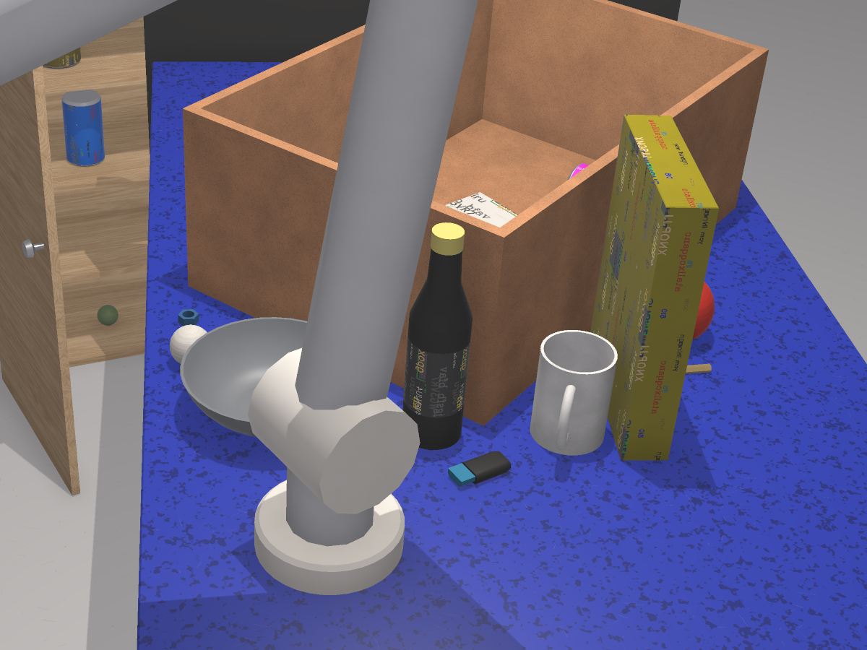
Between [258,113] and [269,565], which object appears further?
[258,113]

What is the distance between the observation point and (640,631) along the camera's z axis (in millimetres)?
1231

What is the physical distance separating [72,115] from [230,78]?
0.488 m

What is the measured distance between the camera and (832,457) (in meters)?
1.450

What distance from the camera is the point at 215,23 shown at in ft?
6.927

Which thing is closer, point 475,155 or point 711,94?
point 711,94

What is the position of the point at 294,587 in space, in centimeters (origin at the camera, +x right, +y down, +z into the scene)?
(-11.9, 22.5, 123.8)

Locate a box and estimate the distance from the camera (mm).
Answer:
(652,280), 1309 mm

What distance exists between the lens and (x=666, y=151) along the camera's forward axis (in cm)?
135.4

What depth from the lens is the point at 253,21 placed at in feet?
6.949

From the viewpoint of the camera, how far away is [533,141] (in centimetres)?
199.0

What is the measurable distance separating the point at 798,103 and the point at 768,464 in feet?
8.644

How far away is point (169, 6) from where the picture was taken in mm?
2087

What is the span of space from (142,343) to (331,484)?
163.2 centimetres

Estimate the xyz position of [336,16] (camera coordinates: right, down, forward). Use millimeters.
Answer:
(-143, -456, 2133)

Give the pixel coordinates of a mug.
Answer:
(573, 394)

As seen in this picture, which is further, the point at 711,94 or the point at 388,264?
the point at 711,94

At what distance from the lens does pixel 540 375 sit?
1404 mm

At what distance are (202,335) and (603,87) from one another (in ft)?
2.290
